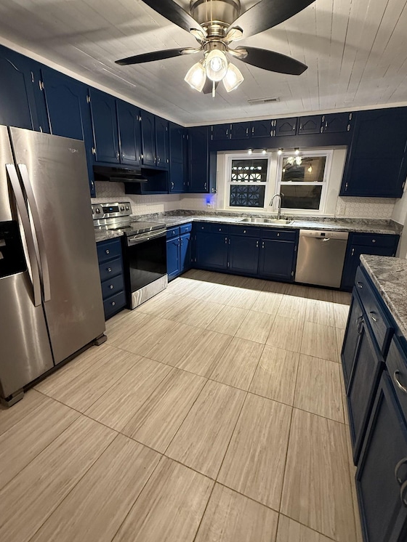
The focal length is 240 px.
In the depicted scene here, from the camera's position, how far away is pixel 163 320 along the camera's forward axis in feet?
9.05

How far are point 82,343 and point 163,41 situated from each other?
254cm

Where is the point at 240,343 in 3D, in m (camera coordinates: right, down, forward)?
(0.36, 0.69, 2.37)

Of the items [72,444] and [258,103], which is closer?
[72,444]

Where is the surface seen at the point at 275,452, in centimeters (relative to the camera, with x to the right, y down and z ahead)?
(41, 104, 142)

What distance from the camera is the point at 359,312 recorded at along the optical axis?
5.35 feet

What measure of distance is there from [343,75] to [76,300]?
3.20 m

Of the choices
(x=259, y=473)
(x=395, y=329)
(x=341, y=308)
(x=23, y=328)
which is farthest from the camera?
(x=341, y=308)

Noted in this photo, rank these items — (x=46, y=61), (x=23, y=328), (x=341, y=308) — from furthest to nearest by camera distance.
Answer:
1. (x=341, y=308)
2. (x=46, y=61)
3. (x=23, y=328)

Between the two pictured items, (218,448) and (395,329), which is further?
(218,448)

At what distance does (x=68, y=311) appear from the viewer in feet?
6.54

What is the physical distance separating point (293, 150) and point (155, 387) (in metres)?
3.89

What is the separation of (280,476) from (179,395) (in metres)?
0.77

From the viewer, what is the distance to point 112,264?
263 centimetres

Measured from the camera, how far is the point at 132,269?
2.86m

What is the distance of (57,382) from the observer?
1.91 m

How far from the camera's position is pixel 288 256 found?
362 cm

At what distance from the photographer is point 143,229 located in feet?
9.59

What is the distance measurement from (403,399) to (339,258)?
2.86 meters

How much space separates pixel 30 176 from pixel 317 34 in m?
2.20

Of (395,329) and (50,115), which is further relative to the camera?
(50,115)

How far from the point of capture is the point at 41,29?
170cm

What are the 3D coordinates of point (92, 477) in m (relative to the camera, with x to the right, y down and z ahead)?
(-0.57, 1.07, 1.31)
